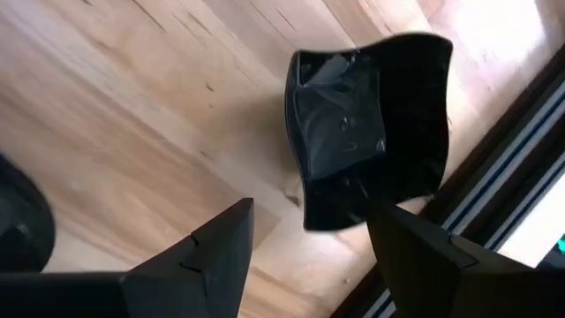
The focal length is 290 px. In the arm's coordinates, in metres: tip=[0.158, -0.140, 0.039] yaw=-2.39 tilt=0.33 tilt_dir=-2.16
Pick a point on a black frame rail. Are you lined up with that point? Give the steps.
Black frame rail: pixel (494, 203)
Going straight down, the gripper lands at: (273, 167)
Offset right in the picture ≈ 0.170 m
Offset up in the picture ≈ -0.044 m
Picture right, in the arm's axes = (cos(yaw), sin(yaw)) = (cos(-2.39), sin(-2.39)) = (-0.731, -0.683)
Picture up, in the arm's axes = (-sin(yaw), cos(yaw)) = (0.683, -0.731)
Move = offset right × picture right + offset up × picture up = 0.170 × (-0.731, -0.683) + (-0.044) × (0.683, -0.731) = (-0.154, -0.084) m
Goal = tip + move = (0.158, -0.140) + (-0.154, -0.084) = (0.004, -0.224) m
Distance to move = √((-0.154)² + (-0.084)²) = 0.175 m
Lined up (within 0.02 m)? 0.175 ≥ 0.02, so no
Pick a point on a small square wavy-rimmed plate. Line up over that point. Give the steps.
Small square wavy-rimmed plate: pixel (366, 124)
Going straight down, the gripper lands at: (273, 167)
Offset right in the picture ≈ 0.050 m
Offset up in the picture ≈ 0.023 m
Picture right, in the arm's axes = (cos(yaw), sin(yaw)) = (cos(-2.39), sin(-2.39)) = (-0.731, -0.683)
Picture up, in the arm's axes = (-sin(yaw), cos(yaw)) = (0.683, -0.731)
Move = offset right × picture right + offset up × picture up = 0.050 × (-0.731, -0.683) + 0.023 × (0.683, -0.731) = (-0.021, -0.051) m
Goal = tip + move = (0.158, -0.140) + (-0.021, -0.051) = (0.137, -0.191) m
Distance to move = √((-0.021)² + (-0.051)²) = 0.055 m
Lined up before the move (within 0.02 m)? 0.055 ≥ 0.02, so no
